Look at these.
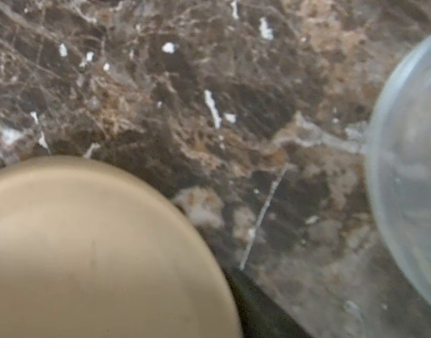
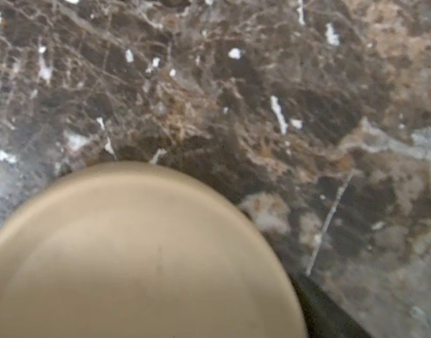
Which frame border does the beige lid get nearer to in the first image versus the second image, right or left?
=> Left.
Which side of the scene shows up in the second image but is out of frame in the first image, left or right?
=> Left.
